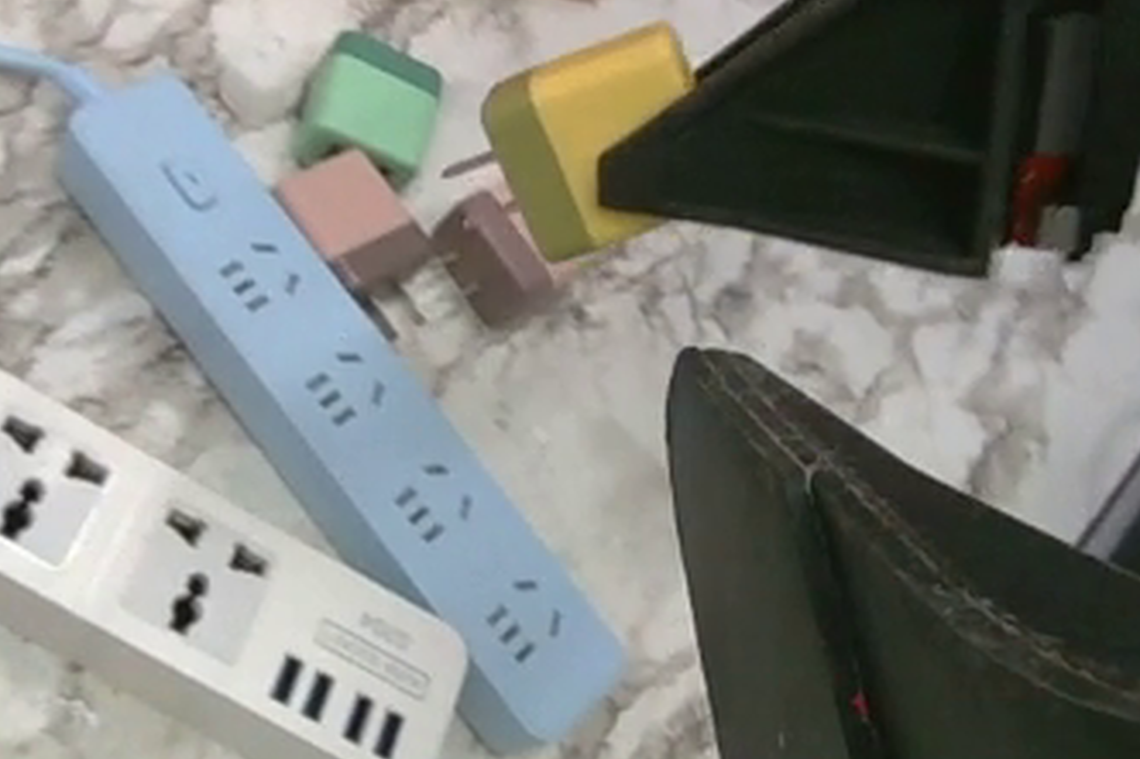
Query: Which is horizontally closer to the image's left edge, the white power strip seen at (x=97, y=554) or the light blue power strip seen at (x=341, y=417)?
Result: the white power strip
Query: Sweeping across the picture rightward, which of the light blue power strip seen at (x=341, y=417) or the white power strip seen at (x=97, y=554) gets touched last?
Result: the light blue power strip
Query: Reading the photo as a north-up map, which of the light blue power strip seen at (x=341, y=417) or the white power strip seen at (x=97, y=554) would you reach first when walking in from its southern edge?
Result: the white power strip
